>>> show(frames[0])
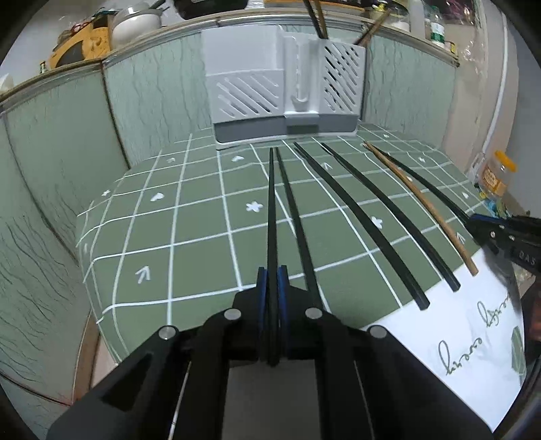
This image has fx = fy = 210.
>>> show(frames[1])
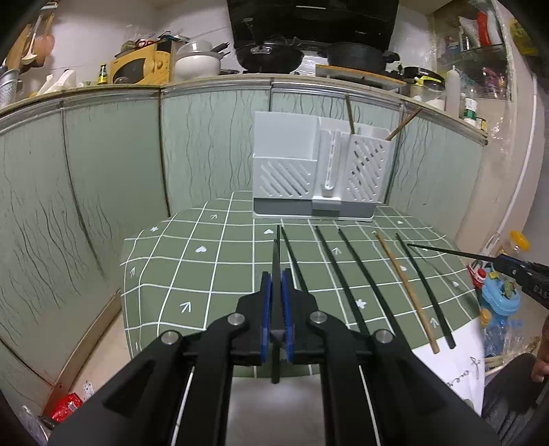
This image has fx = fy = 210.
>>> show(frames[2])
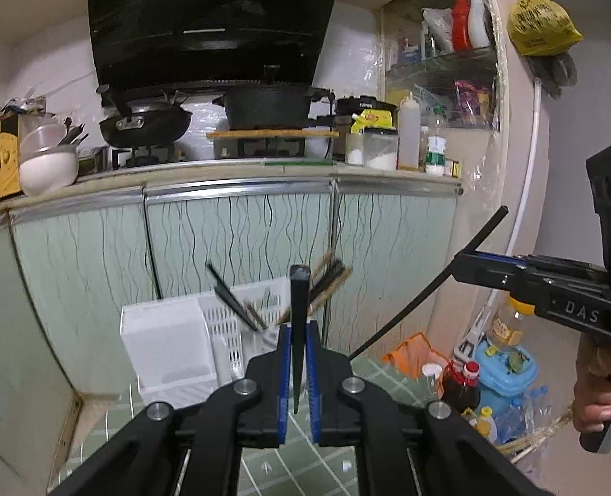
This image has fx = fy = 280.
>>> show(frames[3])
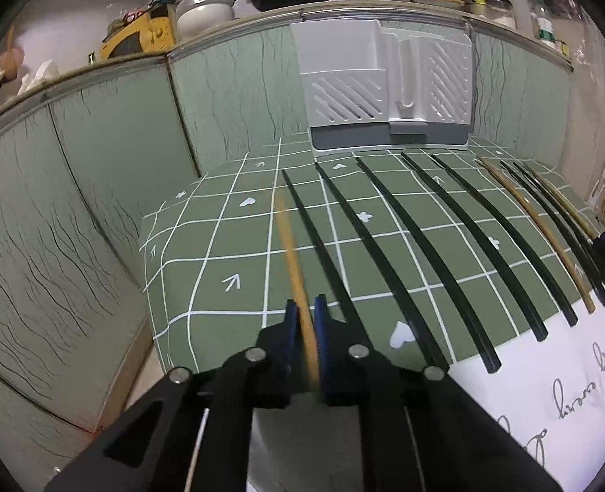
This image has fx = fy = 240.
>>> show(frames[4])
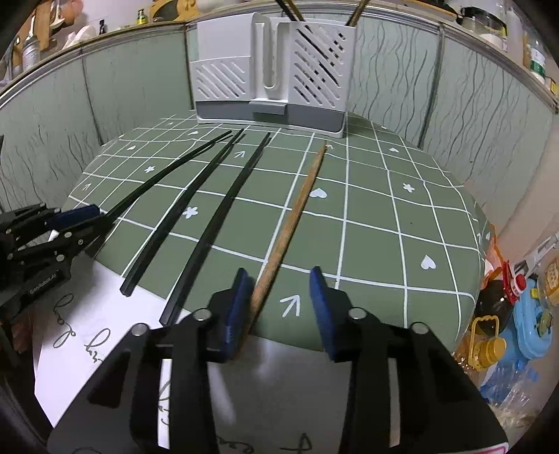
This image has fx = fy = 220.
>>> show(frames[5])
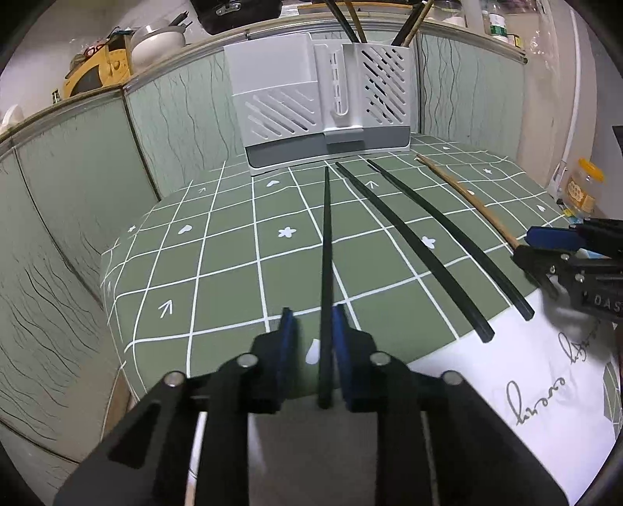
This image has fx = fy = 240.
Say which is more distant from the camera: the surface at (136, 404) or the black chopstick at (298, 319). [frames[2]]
surface at (136, 404)
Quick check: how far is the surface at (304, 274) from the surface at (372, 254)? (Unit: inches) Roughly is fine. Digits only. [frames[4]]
2
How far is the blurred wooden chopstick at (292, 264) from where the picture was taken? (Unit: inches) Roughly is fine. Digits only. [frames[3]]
6
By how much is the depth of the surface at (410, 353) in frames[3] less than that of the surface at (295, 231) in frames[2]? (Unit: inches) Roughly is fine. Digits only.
23
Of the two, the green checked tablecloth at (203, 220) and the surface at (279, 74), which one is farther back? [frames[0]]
surface at (279, 74)
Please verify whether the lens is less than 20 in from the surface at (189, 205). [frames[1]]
no
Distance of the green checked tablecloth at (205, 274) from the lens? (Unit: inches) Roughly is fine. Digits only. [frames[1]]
10
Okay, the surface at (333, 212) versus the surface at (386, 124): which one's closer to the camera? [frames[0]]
surface at (333, 212)
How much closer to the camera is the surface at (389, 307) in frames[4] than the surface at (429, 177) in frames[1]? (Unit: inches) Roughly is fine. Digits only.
20
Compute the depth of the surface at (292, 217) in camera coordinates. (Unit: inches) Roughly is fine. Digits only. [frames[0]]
7
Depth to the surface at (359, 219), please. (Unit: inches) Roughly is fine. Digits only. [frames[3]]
7
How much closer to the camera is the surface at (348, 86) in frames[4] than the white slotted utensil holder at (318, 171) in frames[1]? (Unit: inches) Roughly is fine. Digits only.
5
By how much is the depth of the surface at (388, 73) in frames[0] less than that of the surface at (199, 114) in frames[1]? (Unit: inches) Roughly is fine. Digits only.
8
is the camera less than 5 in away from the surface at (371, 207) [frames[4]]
no
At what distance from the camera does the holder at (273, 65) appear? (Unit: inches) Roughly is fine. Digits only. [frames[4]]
9
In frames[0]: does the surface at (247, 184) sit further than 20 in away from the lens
no
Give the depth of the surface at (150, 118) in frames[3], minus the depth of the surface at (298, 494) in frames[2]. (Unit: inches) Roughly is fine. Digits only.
12
